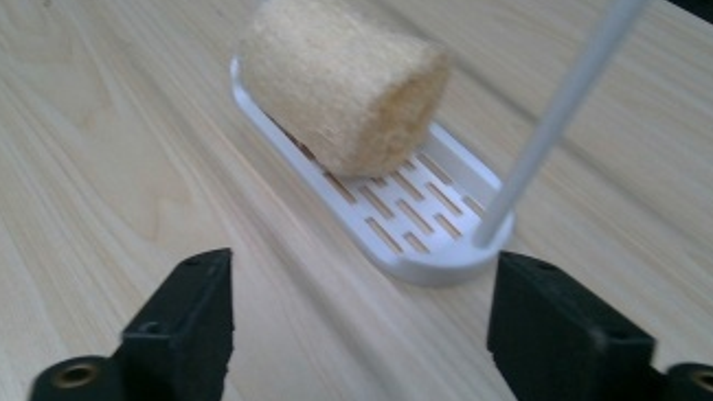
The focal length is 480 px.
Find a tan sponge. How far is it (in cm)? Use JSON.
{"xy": [345, 77], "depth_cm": 17.8}
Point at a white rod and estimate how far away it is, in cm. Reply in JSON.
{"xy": [615, 20], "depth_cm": 10.8}
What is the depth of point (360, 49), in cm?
18.0
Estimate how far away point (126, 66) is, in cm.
26.2
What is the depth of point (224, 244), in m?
0.20
